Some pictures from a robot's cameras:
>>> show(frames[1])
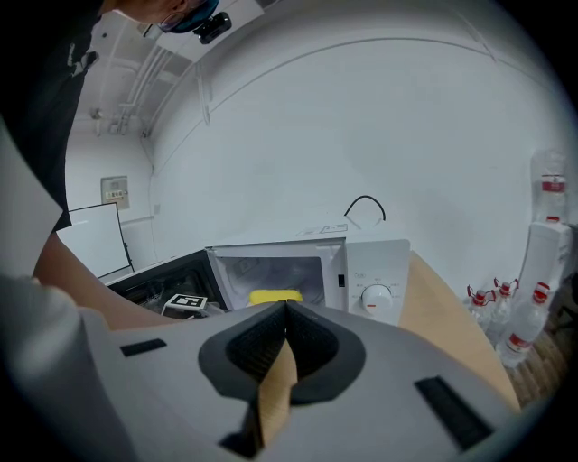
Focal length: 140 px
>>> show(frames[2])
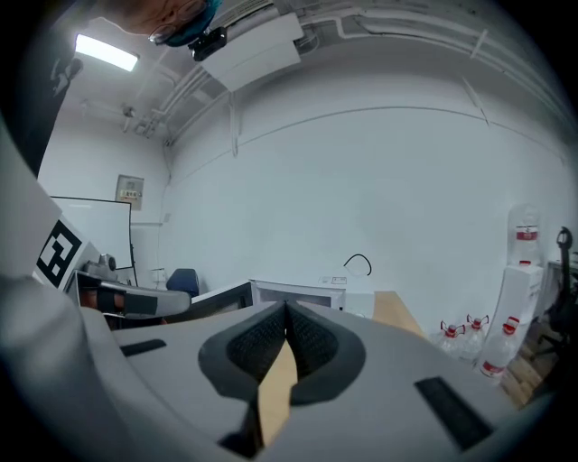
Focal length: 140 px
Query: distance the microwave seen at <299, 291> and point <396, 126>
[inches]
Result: 47.9
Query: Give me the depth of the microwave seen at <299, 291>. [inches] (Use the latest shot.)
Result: 16.0
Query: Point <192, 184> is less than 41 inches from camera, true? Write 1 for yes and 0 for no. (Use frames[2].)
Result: 0
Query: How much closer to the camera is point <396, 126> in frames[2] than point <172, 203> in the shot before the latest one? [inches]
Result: 28.7
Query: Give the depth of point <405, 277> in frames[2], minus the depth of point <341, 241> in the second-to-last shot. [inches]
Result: 19.7
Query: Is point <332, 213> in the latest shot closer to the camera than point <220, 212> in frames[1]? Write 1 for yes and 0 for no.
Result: 1
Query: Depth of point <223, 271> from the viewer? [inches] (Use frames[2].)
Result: 50.3
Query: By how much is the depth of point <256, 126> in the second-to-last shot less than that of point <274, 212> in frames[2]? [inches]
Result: 11.5
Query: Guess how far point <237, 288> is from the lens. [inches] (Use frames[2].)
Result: 15.9
